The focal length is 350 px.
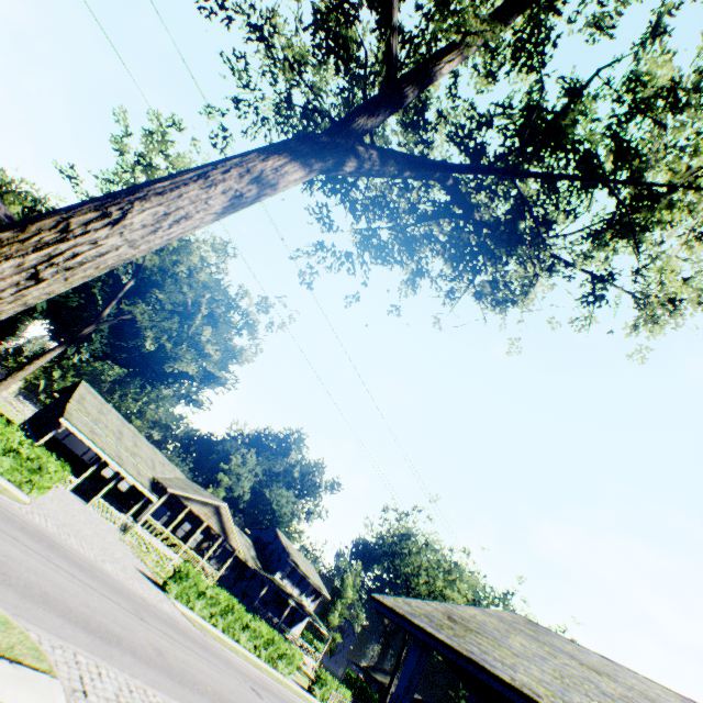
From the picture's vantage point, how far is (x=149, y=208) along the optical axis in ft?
8.79

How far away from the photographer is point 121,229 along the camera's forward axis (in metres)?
2.54

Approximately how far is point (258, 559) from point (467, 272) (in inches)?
1995

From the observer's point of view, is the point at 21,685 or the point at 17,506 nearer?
the point at 21,685

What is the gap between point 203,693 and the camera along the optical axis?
12742 mm

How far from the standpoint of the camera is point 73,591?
468 inches

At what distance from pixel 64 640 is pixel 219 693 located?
27.0ft

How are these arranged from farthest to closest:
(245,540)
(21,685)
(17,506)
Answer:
1. (245,540)
2. (17,506)
3. (21,685)

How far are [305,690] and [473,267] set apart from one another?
38.2 meters

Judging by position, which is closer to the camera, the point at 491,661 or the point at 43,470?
the point at 491,661

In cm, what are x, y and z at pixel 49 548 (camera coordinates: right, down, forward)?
(-1174, 768, 1369)

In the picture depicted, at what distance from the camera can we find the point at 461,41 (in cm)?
466

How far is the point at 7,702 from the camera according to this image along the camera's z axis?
5871 millimetres

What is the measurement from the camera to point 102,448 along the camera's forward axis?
2795 cm

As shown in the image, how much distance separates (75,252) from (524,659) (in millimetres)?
7182

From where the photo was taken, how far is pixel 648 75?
22.6ft

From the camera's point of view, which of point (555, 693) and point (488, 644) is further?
point (488, 644)

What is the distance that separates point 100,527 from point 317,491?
4974 cm

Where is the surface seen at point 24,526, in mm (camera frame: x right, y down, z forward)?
(-12718, 6818, 13680)

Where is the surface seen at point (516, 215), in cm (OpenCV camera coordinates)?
(377, -310, 802)

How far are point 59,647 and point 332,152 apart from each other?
12.5m

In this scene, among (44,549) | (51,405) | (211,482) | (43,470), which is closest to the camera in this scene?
(44,549)

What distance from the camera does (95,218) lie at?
246 centimetres
